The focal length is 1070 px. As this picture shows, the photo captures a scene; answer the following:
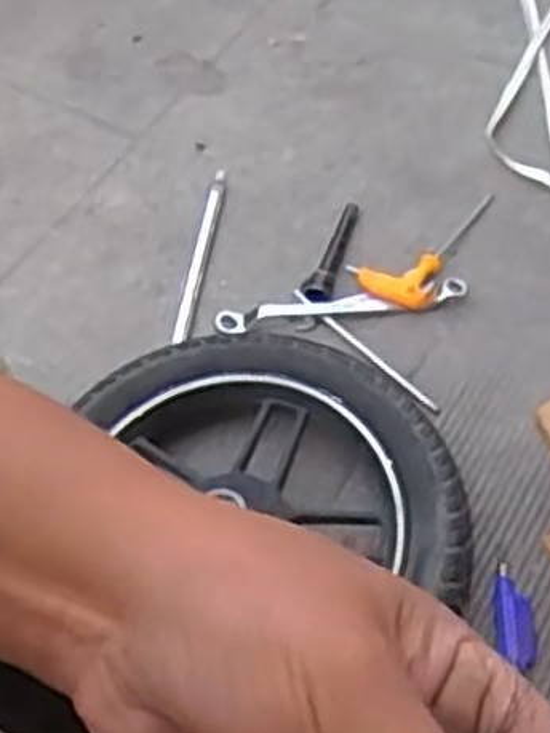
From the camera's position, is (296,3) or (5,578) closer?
(5,578)

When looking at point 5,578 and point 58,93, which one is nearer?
point 5,578

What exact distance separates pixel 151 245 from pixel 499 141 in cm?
39.1

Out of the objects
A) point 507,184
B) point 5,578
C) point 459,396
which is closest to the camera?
point 5,578

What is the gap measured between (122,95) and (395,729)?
108.6cm

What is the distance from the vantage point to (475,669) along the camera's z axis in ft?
0.837

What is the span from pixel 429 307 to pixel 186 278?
0.240m

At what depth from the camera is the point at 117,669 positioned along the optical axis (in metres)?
0.255

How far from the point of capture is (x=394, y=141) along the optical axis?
1163 millimetres

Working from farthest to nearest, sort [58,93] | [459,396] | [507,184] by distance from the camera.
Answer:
[58,93] > [507,184] > [459,396]

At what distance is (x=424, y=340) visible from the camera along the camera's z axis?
99.1cm

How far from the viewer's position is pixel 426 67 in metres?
1.233

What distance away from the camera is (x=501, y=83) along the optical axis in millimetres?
1209

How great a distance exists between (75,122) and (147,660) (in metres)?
1.025

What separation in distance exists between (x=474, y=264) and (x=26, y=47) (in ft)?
2.055

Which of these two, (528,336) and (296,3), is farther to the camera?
(296,3)

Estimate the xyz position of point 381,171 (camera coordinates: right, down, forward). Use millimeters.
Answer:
(113, -207, 1123)

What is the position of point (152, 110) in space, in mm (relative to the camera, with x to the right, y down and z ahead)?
(-140, -293, 1203)

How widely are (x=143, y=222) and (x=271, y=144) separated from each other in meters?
0.166

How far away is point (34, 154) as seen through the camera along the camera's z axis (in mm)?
1183

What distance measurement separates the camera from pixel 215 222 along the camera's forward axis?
1096 millimetres

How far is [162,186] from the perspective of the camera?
1138 mm

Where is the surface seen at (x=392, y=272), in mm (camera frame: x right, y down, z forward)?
(115, -93, 1043)
